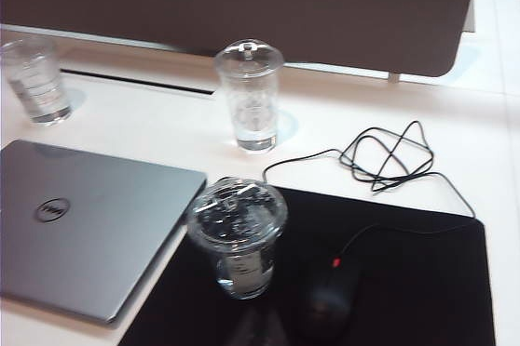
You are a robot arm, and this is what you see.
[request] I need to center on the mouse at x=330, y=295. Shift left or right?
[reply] Right
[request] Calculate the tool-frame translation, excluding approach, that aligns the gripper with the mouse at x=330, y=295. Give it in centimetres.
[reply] 3.1 cm to the right / 25.6 cm down
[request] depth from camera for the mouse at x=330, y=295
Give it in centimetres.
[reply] 43.0 cm
